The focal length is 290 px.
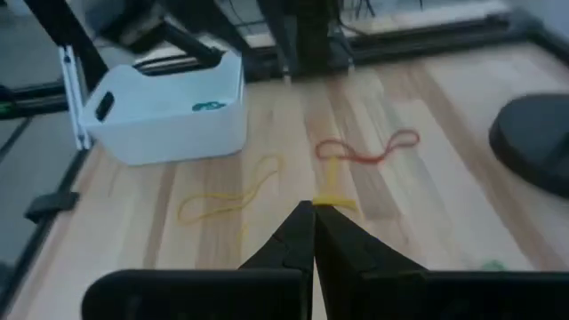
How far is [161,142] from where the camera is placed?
0.36m

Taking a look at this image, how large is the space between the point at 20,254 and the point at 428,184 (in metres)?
0.47

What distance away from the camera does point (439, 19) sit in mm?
566

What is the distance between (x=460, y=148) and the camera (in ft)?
1.16

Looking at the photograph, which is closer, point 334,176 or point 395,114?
point 334,176

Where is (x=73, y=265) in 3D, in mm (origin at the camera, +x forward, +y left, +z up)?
(306, 228, -110)

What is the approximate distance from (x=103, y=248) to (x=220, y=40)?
0.867 feet

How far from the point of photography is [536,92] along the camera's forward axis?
40.4 centimetres

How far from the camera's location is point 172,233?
0.32 m

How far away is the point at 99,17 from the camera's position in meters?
0.18

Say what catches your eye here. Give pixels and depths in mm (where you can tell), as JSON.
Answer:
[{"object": "white bin", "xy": [169, 116], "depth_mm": 325}, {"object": "yellow rubber band", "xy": [333, 197]}]

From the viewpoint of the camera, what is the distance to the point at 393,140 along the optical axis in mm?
373

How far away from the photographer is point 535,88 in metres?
0.41

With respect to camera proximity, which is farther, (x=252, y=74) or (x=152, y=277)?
(x=252, y=74)

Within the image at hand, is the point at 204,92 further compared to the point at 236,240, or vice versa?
the point at 204,92

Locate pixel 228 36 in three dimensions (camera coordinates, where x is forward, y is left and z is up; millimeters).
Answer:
(199, 40, 88)

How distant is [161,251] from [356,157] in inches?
9.79

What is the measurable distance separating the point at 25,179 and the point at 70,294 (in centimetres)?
22.3
